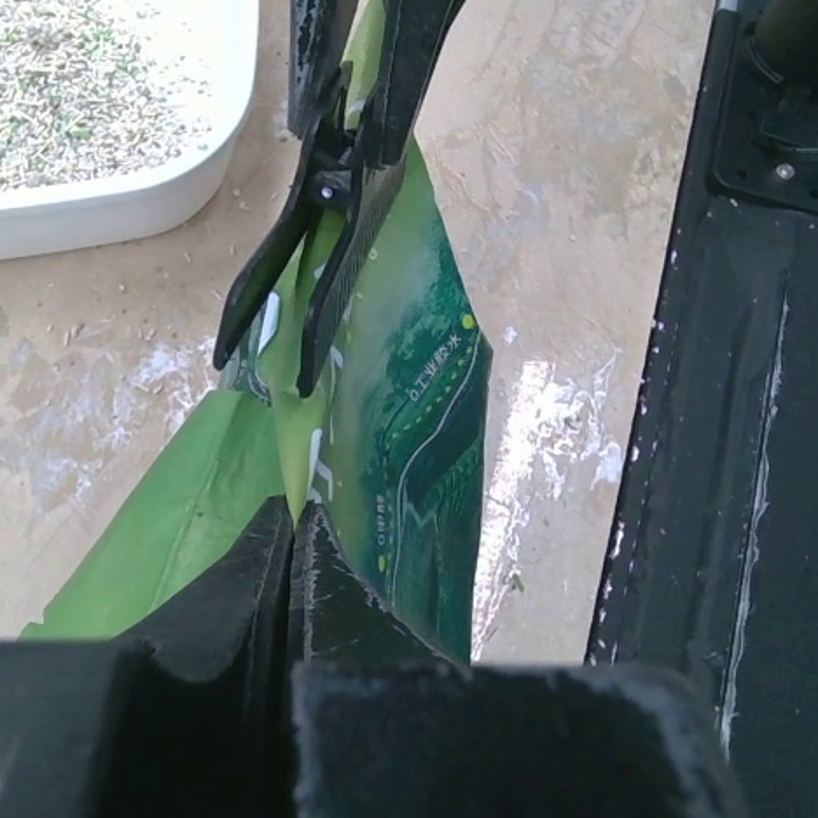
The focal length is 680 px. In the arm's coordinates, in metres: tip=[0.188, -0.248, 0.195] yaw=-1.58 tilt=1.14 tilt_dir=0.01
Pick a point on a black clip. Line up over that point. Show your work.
Black clip: pixel (352, 170)
Going straight down, the gripper lands at: (322, 568)
Offset right in the picture ≈ 0.011 m
Offset up in the picture ≈ 0.067 m
Picture right, in the arm's axes = (cos(yaw), sin(yaw)) = (cos(-1.58), sin(-1.58)) = (-0.009, -1.000)
Picture up, in the arm's axes = (-sin(yaw), cos(yaw)) = (1.000, -0.009)
Move = offset right × picture right + offset up × picture up = 0.011 × (-0.009, -1.000) + 0.067 × (1.000, -0.009) = (0.067, -0.012) m
New position = tip + move = (0.188, -0.248) + (0.067, -0.012) = (0.255, -0.260) m
Length of the move = √(0.067² + (-0.012)²) = 0.068 m
Lined up to begin with (within 0.02 m)? 0.068 ≥ 0.02, so no
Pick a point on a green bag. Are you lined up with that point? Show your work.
Green bag: pixel (383, 446)
Going straight down, the gripper lands at: (322, 568)
Offset right in the picture ≈ 0.022 m
Offset up in the picture ≈ 0.030 m
Picture right, in the arm's axes = (cos(yaw), sin(yaw)) = (cos(-1.58), sin(-1.58)) = (-0.009, -1.000)
Picture up, in the arm's axes = (-sin(yaw), cos(yaw)) = (1.000, -0.009)
Move = offset right × picture right + offset up × picture up = 0.022 × (-0.009, -1.000) + 0.030 × (1.000, -0.009) = (0.030, -0.022) m
New position = tip + move = (0.188, -0.248) + (0.030, -0.022) = (0.218, -0.270) m
Length of the move = √(0.030² + (-0.022)²) = 0.037 m
Lined up (within 0.02 m)? 0.037 ≥ 0.02, so no
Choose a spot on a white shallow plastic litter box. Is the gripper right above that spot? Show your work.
White shallow plastic litter box: pixel (69, 215)
Going straight down, the gripper lands at: (322, 568)
Offset right in the picture ≈ -0.113 m
Offset up in the picture ≈ 0.150 m
Picture right, in the arm's axes = (cos(yaw), sin(yaw)) = (cos(-1.58), sin(-1.58)) = (-0.009, -1.000)
Picture up, in the arm's axes = (-sin(yaw), cos(yaw)) = (1.000, -0.009)
Move = offset right × picture right + offset up × picture up = -0.113 × (-0.009, -1.000) + 0.150 × (1.000, -0.009) = (0.151, 0.112) m
New position = tip + move = (0.188, -0.248) + (0.151, 0.112) = (0.339, -0.136) m
Length of the move = √(0.151² + 0.112²) = 0.188 m
Lined up (within 0.02 m)? 0.188 ≥ 0.02, so no
